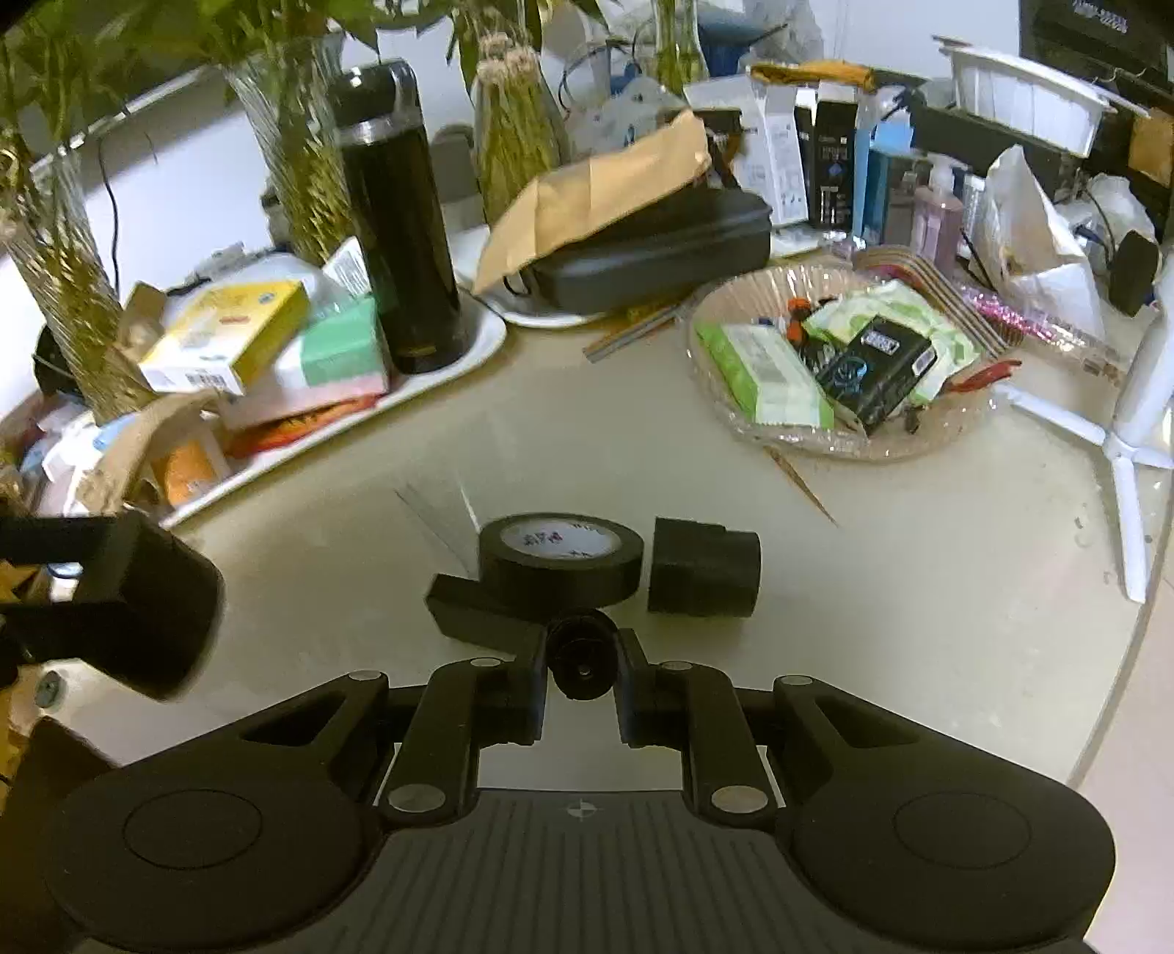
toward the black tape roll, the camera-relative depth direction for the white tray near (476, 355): closer
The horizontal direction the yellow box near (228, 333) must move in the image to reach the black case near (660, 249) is right.
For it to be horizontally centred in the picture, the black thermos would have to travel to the right.
